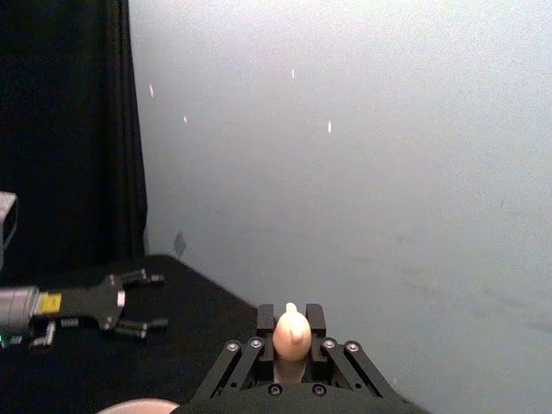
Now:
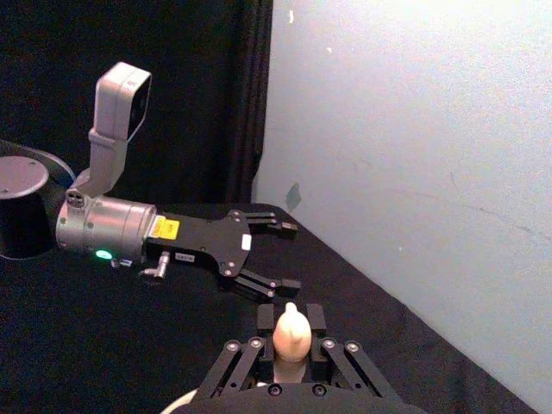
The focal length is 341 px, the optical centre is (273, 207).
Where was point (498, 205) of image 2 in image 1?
[309, 231]
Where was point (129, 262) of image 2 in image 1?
[19, 339]
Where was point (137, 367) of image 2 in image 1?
out of view
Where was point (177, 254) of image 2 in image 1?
[62, 322]
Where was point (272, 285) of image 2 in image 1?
[145, 327]
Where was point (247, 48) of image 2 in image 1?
[116, 119]
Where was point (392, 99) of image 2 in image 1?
[234, 159]
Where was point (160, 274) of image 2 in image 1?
[49, 342]
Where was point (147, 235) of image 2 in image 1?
[32, 313]
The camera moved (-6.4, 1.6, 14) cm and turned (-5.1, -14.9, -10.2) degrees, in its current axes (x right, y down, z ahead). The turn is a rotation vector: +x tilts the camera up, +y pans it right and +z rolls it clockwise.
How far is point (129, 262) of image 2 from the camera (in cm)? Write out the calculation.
Same point in image 1: (19, 339)
Lens distortion: small
Without the rotation = (19, 339) rotated by (5.1, 14.9, 10.2) degrees = (127, 258)
Disparity in y = 258 - 262 = -4 px, too small to triangulate
Estimated depth ≈ 33.1 cm
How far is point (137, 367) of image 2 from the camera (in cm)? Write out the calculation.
Same point in image 1: out of view, so can't triangulate
Estimated depth ≈ 33.9 cm
